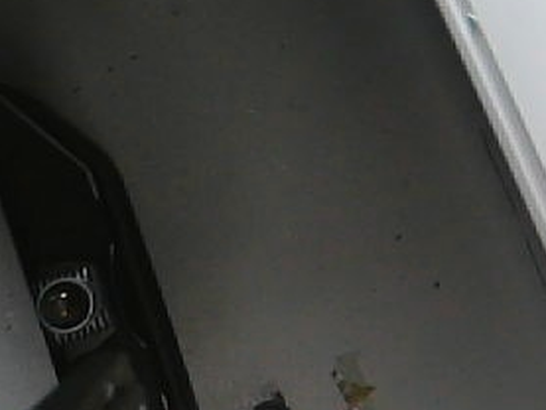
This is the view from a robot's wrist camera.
What distance separates the spot at [430, 123] from the camera? Answer in cm. Answer in a sentence.
=> Seen from the camera, the spot at [430, 123] lies at a depth of 109.1 cm.
What distance separates the spot at [18, 127] from the camera? Answer in cm. Answer in a sentence.
=> Seen from the camera, the spot at [18, 127] lies at a depth of 97.0 cm.
What distance separates the spot at [211, 44] from the camera? Answer in cm. Answer in a sentence.
=> Seen from the camera, the spot at [211, 44] lies at a depth of 111.4 cm.
What distance separates the spot at [456, 16] from the camera? Answer in cm. Answer in a sentence.
=> Seen from the camera, the spot at [456, 16] lies at a depth of 43.7 cm.
What distance separates the spot at [140, 87] from the camera? Answer in cm. Answer in a sentence.
=> Seen from the camera, the spot at [140, 87] lies at a depth of 110.7 cm.
